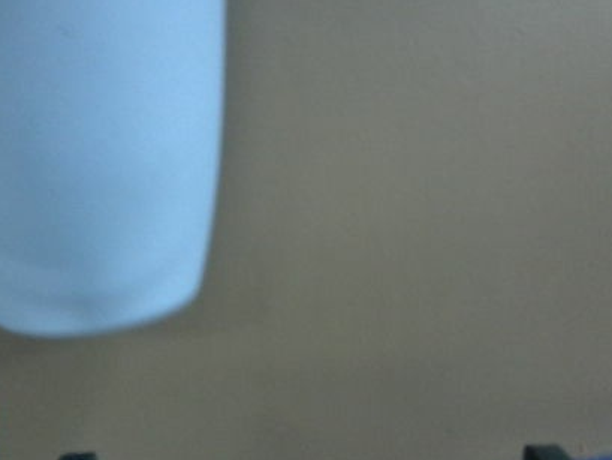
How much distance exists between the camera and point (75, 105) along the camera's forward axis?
0.489ft

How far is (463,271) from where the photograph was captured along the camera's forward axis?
0.241m

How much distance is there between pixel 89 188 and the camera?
157 millimetres

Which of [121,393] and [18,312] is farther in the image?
[121,393]

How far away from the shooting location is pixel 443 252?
0.238m

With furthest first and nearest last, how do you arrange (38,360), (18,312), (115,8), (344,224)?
(344,224) > (38,360) > (18,312) > (115,8)

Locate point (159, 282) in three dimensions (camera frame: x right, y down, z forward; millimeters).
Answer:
(-39, 14, 183)

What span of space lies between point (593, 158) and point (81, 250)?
17.8 cm

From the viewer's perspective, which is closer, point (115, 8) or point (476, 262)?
point (115, 8)

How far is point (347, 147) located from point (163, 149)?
7.7cm

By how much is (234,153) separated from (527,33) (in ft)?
0.353

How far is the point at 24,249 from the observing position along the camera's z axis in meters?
0.159

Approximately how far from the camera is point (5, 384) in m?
0.205

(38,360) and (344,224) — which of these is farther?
(344,224)

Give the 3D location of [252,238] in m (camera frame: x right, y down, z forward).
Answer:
(-0.017, 0.003, 0.220)

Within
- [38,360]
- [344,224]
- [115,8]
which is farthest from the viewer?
[344,224]

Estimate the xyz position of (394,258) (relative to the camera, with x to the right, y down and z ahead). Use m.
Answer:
(0.029, 0.009, 0.234)

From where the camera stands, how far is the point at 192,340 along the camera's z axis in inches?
8.61

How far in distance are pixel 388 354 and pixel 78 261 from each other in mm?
115

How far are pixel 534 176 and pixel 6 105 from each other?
17.4 cm

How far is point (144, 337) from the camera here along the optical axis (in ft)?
0.704

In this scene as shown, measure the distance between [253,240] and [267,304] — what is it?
0.070 ft

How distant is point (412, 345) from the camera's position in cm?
23.9
